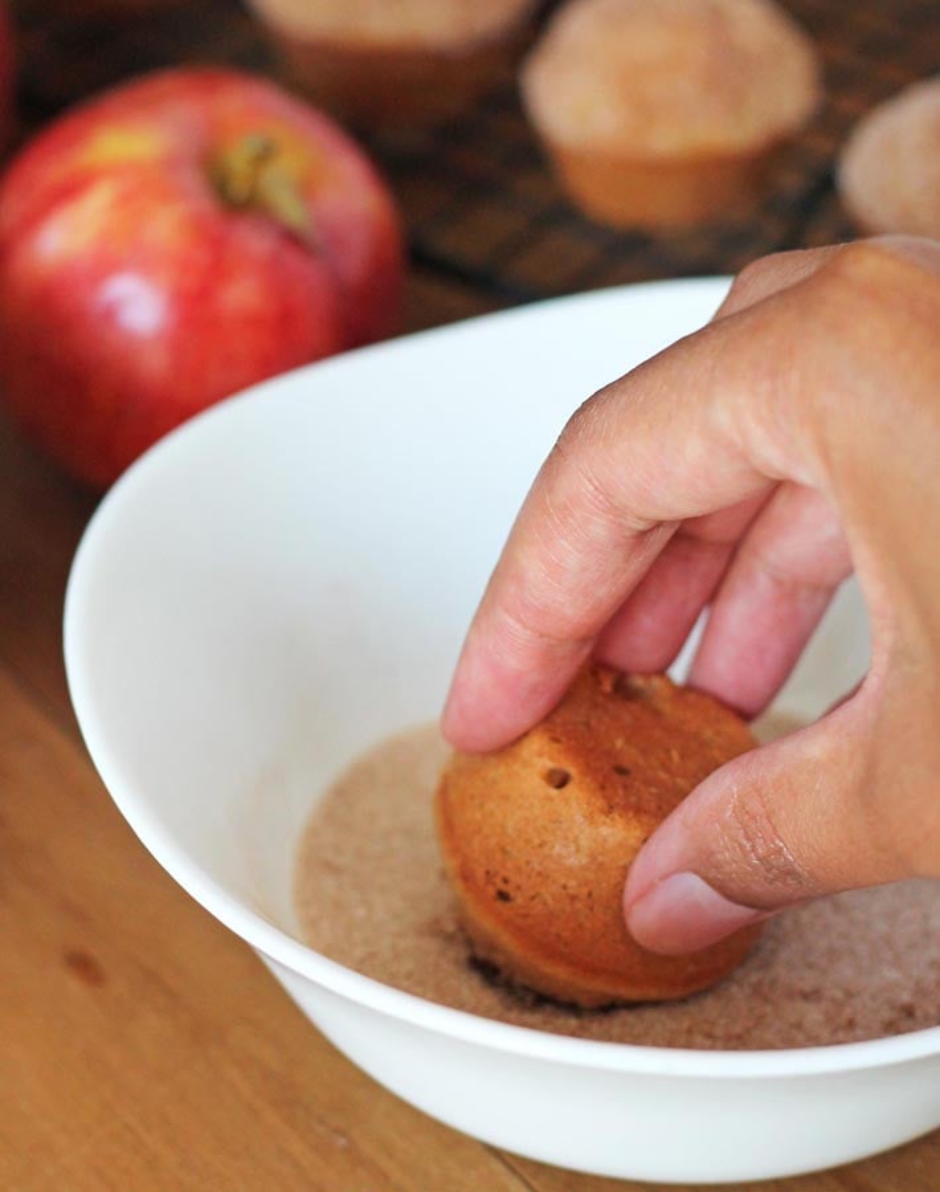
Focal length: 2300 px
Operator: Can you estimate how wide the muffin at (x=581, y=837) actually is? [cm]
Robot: 4.8 cm
